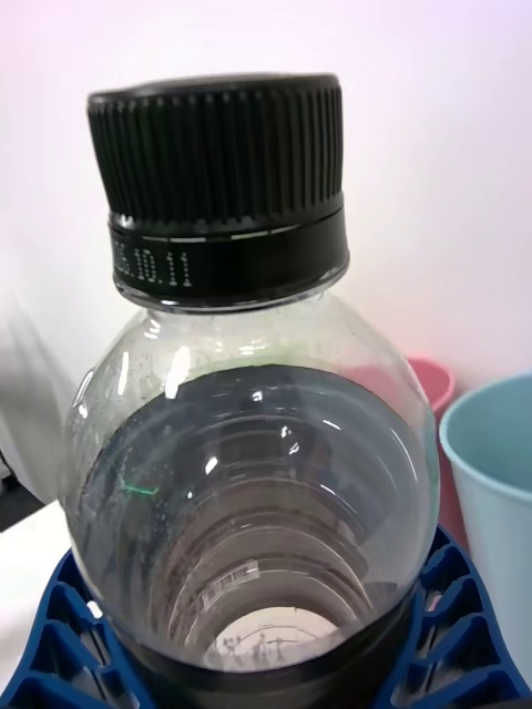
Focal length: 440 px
* **the surface at (31,257) to the surface at (52,38) dist (meters):** 0.55
* **the surface at (512,123) camera range (meters):** 0.31
* **nearer the camera, the surface at (370,263) or the surface at (498,54):** surface at (498,54)
* **distance from camera to the surface at (438,284) (meters):** 0.39
* **the surface at (438,284)–the surface at (515,336) distance (meters):** 0.08
